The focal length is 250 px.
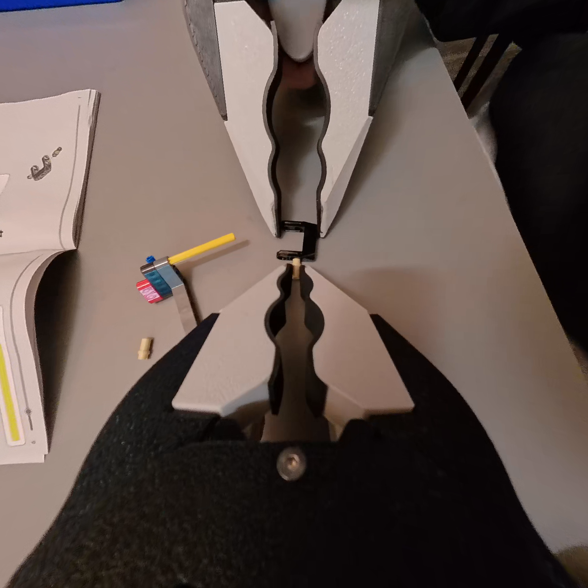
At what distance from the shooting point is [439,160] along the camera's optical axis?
0.549 ft

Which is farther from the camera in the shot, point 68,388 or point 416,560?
point 68,388

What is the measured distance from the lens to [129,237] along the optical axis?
16.7 cm

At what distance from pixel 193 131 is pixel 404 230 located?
170mm

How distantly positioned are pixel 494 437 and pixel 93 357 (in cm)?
22.7

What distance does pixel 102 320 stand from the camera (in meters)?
0.154

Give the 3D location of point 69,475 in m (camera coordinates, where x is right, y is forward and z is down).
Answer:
(-0.122, 0.134, 0.098)

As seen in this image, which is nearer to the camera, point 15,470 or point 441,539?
point 441,539

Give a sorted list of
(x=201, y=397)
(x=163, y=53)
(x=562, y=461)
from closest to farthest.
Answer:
1. (x=201, y=397)
2. (x=562, y=461)
3. (x=163, y=53)

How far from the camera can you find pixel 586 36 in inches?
6.45

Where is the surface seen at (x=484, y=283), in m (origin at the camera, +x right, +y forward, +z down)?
(0.112, 0.146, -0.006)

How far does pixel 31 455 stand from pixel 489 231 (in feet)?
0.971

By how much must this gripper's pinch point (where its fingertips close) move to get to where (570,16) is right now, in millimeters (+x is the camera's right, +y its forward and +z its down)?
(190, 16, -176)

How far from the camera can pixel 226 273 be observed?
0.157 m

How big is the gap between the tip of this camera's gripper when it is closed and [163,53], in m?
0.223

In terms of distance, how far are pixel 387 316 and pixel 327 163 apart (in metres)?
0.091

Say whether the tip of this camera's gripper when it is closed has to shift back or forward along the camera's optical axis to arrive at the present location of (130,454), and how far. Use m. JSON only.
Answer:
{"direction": "back", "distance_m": 0.098}

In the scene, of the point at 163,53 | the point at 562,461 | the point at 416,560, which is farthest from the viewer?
the point at 163,53

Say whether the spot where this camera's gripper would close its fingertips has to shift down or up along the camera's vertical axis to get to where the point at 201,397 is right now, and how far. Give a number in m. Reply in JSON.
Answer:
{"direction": "down", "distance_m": 0.042}

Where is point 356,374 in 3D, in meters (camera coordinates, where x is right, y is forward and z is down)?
(0.019, 0.073, 0.024)

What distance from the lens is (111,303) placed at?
0.513 ft

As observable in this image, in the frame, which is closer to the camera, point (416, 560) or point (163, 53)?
point (416, 560)

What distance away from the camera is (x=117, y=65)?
0.206m

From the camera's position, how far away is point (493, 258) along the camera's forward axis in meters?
0.149

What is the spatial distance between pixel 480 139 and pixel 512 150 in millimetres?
24

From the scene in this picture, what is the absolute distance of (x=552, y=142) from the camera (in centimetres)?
15.8

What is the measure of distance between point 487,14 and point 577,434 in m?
0.274
